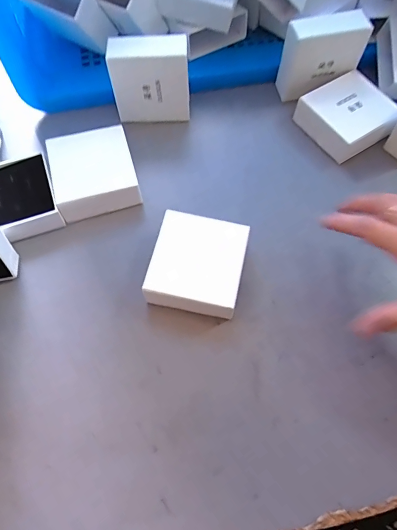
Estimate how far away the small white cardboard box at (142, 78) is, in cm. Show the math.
Edges: (147, 35), (147, 122)
True span ≈ 10.4 cm
Span in pixels = 122 − 35 = 87 px
Focal length ≈ 380 px
Depth = focal length × true span ÷ span in pixels = 380 × 10.4 ÷ 87 = 45.4 cm
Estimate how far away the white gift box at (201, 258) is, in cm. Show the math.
Edges: (206, 217), (187, 311)
True span ≈ 9.9 cm
Span in pixels = √((206 − 187)² + (311 − 217)²) = 96 px
Depth = focal length × true span ÷ span in pixels = 380 × 9.9 ÷ 96 = 39.2 cm
